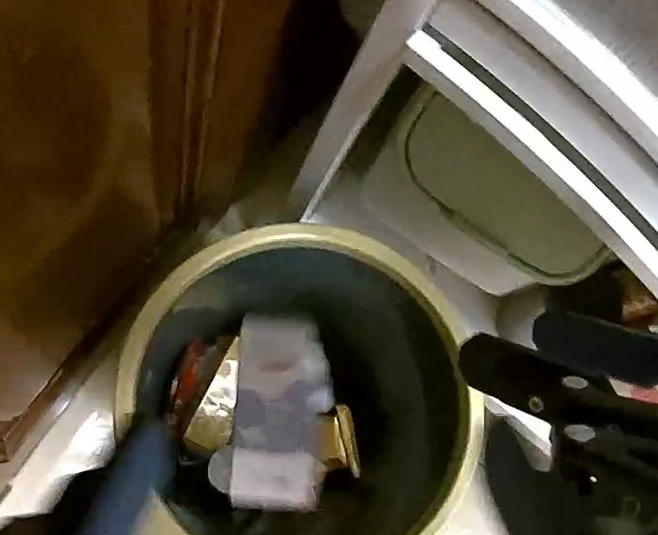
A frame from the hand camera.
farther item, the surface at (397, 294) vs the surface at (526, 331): the surface at (526, 331)
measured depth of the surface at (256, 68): 294 mm
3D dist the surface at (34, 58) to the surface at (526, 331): 434 mm
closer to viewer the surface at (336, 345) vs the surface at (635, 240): the surface at (635, 240)
